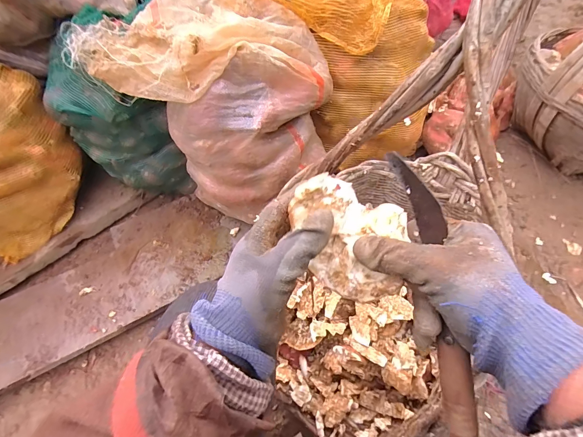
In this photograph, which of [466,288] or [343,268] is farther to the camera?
[343,268]

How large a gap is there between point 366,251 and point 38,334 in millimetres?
766

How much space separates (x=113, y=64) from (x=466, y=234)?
536 millimetres

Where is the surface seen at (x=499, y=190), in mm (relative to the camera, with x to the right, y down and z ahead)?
(179, -25, 270)

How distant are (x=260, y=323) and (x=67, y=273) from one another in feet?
2.45

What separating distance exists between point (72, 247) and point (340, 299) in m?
0.73

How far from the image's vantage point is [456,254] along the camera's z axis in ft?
0.71

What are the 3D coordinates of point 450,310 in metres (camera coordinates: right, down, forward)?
(0.106, 0.062, 0.211)

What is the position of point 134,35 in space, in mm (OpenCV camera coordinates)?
(-260, -302, 496)

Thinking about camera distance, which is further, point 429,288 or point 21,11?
point 21,11

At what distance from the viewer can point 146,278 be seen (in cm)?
72.7

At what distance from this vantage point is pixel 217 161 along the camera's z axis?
1.955 ft

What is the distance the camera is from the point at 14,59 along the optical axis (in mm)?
723

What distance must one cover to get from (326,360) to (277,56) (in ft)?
1.72

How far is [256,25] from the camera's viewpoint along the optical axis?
505mm

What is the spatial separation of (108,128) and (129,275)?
1.119ft

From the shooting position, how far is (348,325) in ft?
1.79

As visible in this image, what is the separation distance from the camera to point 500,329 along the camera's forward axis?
0.20 metres

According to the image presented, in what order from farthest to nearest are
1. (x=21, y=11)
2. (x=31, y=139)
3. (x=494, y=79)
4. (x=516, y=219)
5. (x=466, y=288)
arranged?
(x=516, y=219) → (x=31, y=139) → (x=21, y=11) → (x=494, y=79) → (x=466, y=288)

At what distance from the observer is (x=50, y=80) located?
0.66 meters

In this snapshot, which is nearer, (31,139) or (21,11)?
(21,11)

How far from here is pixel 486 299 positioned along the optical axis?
0.20 metres

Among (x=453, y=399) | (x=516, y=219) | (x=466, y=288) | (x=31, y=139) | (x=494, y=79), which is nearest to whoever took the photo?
(x=466, y=288)
